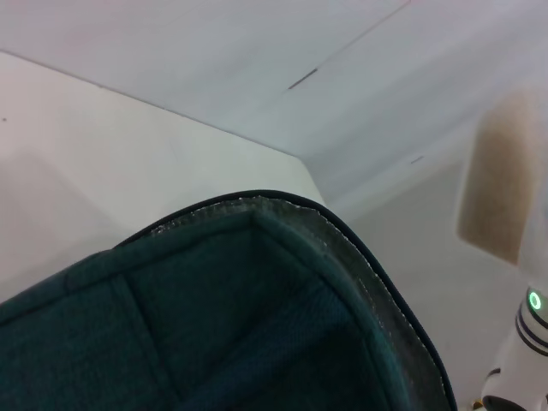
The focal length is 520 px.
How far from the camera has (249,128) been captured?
726 mm

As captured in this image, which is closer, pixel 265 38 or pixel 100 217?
pixel 100 217

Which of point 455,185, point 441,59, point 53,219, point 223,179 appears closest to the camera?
point 53,219

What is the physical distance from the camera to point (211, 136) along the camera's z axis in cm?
66.2

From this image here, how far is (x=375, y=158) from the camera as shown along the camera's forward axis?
44.91 inches

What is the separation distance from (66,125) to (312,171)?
2.128 feet

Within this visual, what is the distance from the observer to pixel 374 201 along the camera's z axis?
156.9 centimetres

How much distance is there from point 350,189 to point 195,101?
760 millimetres

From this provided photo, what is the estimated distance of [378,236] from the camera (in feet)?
5.460

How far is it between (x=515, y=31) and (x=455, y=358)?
42.65 inches

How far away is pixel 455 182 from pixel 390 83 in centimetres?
87.8

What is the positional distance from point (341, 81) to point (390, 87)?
130mm

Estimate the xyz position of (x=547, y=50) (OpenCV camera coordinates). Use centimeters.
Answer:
(51.2, -28.9, 96.7)

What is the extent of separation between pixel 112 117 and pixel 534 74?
3.019 ft

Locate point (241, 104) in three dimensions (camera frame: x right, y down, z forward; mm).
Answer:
(-35, -129, 649)

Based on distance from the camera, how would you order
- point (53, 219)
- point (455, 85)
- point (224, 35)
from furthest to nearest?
point (455, 85) > point (224, 35) > point (53, 219)

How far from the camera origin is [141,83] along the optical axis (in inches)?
20.60

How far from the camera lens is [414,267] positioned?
5.367ft

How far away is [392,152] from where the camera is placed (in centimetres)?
115.9

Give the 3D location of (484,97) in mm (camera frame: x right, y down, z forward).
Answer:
(436, -225, 1067)

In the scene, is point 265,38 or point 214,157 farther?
point 214,157

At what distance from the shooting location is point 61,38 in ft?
1.382
